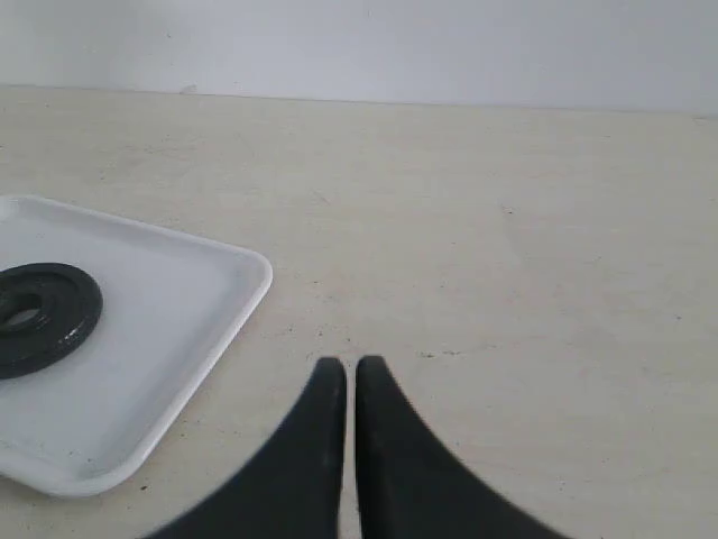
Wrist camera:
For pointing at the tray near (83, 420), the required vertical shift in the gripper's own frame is down.
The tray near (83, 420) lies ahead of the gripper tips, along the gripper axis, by 0.149 m.
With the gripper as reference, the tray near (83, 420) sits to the left.
